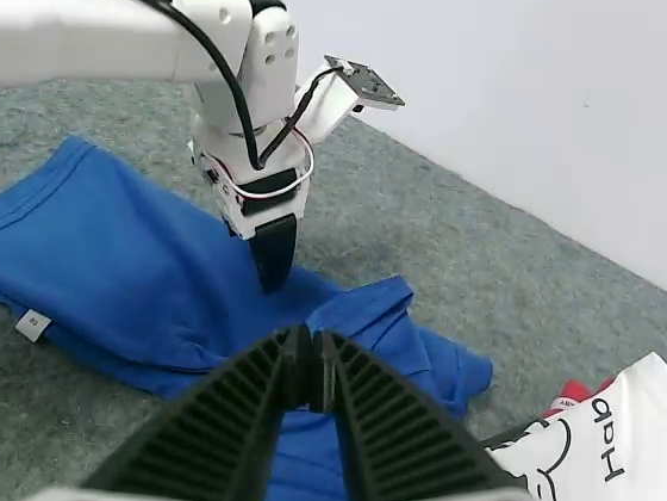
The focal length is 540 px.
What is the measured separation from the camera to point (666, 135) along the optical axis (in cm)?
50.0

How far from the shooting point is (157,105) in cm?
50.4

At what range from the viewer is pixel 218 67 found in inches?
8.39

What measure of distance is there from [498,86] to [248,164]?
36.6cm

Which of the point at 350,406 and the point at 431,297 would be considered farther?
the point at 431,297

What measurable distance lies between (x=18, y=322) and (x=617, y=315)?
1.643 feet

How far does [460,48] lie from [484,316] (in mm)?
271

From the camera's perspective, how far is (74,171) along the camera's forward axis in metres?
0.402

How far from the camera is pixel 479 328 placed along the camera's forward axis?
1.443 feet

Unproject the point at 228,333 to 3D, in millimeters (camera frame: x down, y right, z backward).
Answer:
(54, -68, -353)

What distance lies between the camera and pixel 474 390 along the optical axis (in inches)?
14.64

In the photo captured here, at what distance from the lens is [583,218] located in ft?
1.900

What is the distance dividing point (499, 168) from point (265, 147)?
0.388m

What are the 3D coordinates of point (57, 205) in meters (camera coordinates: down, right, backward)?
(-0.031, -0.190, -0.379)

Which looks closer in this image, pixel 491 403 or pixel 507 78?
pixel 491 403

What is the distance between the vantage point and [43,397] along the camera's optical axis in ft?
0.967

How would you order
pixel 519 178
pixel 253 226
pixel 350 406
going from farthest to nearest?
pixel 519 178, pixel 253 226, pixel 350 406

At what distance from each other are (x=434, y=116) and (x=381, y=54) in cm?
8.7

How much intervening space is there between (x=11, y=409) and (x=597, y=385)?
0.415m

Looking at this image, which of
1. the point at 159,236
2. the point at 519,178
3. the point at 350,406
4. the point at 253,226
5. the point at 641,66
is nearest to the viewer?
the point at 350,406

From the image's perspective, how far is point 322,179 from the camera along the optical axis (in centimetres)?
51.1

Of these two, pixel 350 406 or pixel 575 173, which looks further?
pixel 575 173

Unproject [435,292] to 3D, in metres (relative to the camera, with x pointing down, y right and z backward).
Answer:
(0.036, 0.087, -0.453)
